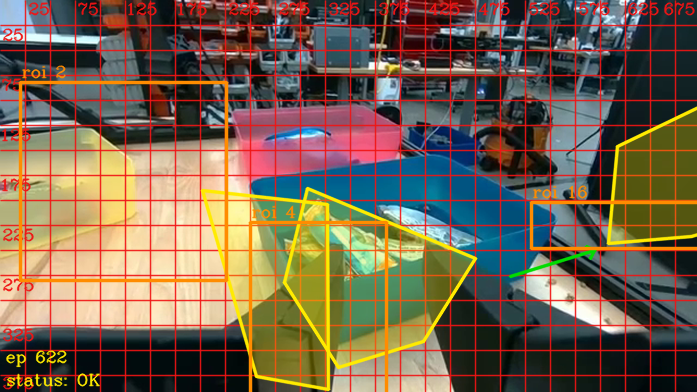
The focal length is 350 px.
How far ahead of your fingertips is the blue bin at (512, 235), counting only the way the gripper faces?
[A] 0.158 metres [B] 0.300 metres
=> [A] 0.158 metres
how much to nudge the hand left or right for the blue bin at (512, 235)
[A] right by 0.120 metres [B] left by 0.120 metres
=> [A] right by 0.120 metres
